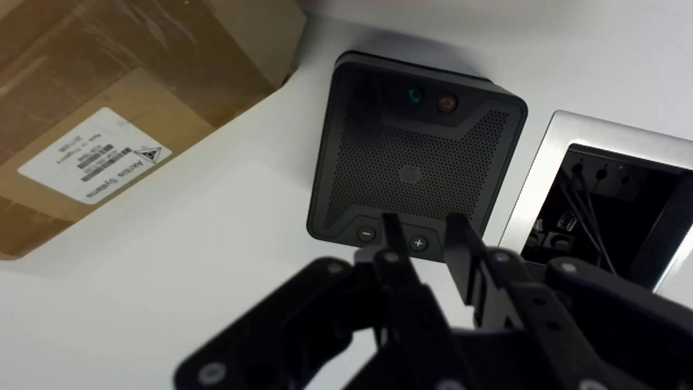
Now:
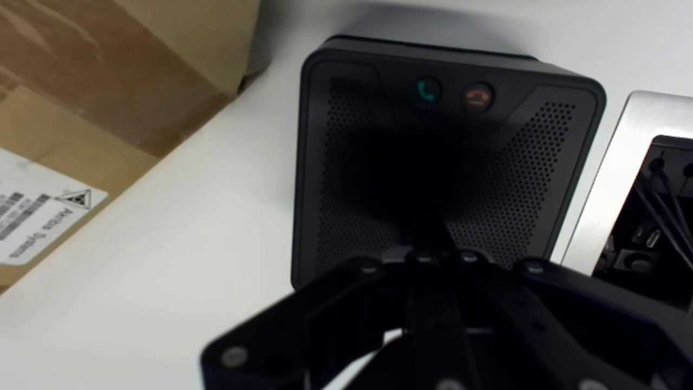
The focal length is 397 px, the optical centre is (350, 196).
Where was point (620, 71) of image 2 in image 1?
[549, 95]
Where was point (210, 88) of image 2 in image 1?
[264, 80]
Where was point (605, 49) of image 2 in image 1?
[539, 78]
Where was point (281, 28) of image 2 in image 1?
[308, 41]
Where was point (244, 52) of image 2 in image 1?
[290, 58]
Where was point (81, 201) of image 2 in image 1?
[151, 156]
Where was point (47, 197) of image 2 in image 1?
[129, 150]
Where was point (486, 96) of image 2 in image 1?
[452, 103]
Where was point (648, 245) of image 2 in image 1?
[568, 229]
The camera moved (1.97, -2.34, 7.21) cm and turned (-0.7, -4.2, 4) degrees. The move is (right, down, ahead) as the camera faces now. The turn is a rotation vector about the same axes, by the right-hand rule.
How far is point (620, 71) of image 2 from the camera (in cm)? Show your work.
Match in image 1: (549, 95)
Lens distortion: small
Without the rotation = (549, 95) rotated by (0.7, 4.2, -4) degrees = (579, 70)
Disparity in x = 579 - 620 = -41 px
Pixels from centre = 579 - 350 = 229 px
Depth = (focal length * move right - pixels from centre * move ahead) / disparity = (397 * 1.97 - 229 * 7.21) / (-41) = (782.09 - 1651.09) / (-41) = -869 / (-41) = 21.2 cm
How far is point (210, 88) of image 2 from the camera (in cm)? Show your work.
Match in image 1: (264, 80)
Lens distortion: small
Without the rotation = (264, 80) rotated by (0.7, 4.2, -4) degrees = (286, 82)
Disparity in x = 286 - 210 = 76 px
Pixels from centre = 286 - 350 = -64 px
Depth = (focal length * move right - pixels from centre * move ahead) / disparity = (397 * 1.97 - (-64) * 7.21) / 76 = (782.09 - (-461.44)) / 76 = 1243.53 / 76 = 16.4 cm
